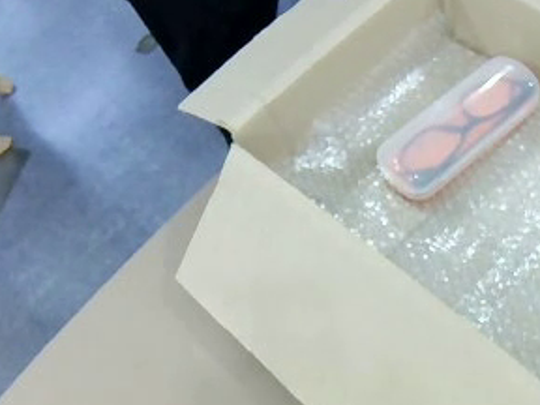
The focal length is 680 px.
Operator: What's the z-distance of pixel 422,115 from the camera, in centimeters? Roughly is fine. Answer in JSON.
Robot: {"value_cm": 59}
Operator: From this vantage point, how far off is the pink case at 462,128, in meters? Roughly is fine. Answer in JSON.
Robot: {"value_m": 0.57}
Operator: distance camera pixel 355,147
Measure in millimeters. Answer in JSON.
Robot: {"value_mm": 601}
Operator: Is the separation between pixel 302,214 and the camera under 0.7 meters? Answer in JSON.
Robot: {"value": true}
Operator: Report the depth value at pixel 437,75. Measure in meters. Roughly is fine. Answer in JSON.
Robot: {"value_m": 0.62}
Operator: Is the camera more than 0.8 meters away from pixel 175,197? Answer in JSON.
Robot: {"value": true}
